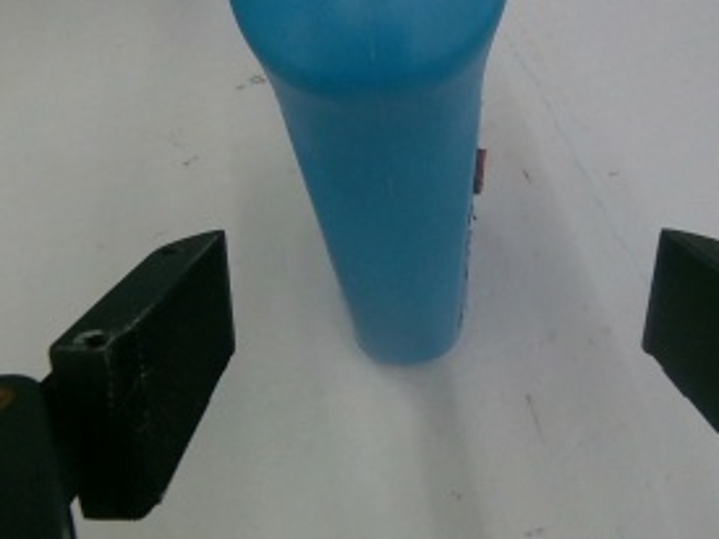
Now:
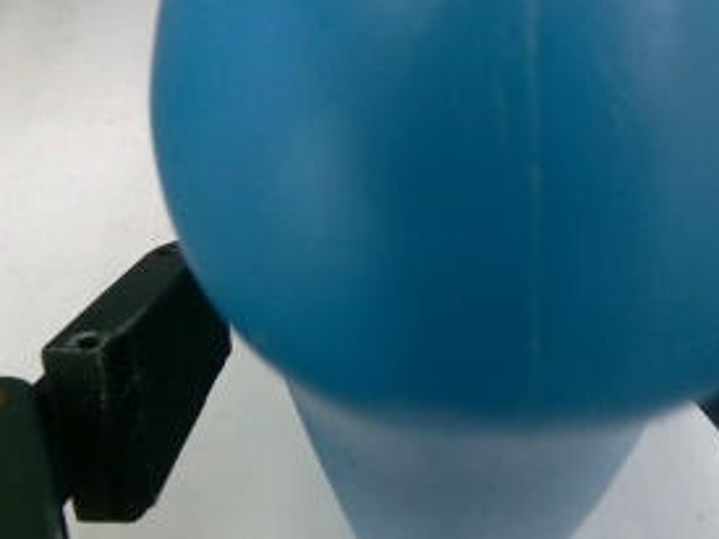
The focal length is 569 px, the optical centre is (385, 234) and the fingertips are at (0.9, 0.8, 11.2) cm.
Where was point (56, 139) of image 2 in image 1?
[75, 64]
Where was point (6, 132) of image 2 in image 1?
[30, 59]
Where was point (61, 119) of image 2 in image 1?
[76, 46]
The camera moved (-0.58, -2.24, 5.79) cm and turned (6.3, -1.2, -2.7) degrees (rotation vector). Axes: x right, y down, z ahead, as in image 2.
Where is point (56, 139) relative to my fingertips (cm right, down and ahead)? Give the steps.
Same point in image 1: (75, 64)
Lens distortion: small
Without the rotation = (75, 64) rotated by (-6.3, 1.2, 2.7) degrees = (105, 118)
Disparity in x = 105 - 56 = 49 px
Pixels from centre = 105 - 385 = -280 px
Depth = (focal length * move right - pixels from centre * move ahead) / disparity = (569 * (-0.58) - (-280) * 5.79) / 49 = (-330.02 - (-1621.2)) / 49 = 1291.18 / 49 = 26.4 cm
Right of the camera = (x - centre x) * depth / focal length = (56 - 385) * 26.4 / 569 = -15.3 cm
Down from the camera = (y - centre y) * depth / focal length = (139 - 234) * 26.4 / 569 = -4.4 cm
Offset = (right, down, depth) - fingertips = (-15.3, -4.4, 26.4) - (0.9, 0.8, 11.2) = (-16.2, -5.2, 15.2) cm
Between the fingers? no
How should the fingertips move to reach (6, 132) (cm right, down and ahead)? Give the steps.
Same point in image 1: (30, 59)
Lens distortion: small
Without the rotation = (30, 59) rotated by (-6.3, 1.2, 2.7) degrees = (63, 112)
Disparity in x = 63 - 6 = 57 px
Pixels from centre = 63 - 385 = -322 px
Depth = (focal length * move right - pixels from centre * move ahead) / disparity = (569 * (-0.58) - (-322) * 5.79) / 57 = (-330.02 - (-1864.38)) / 57 = 1534.36 / 57 = 26.9 cm
Right of the camera ~ -18.1 cm
Down from the camera ~ -4.9 cm
Offset = (right, down, depth) - fingertips = (-18.1, -4.9, 26.9) - (0.9, 0.8, 11.2) = (-19.0, -5.7, 15.7) cm
Between the fingers? no
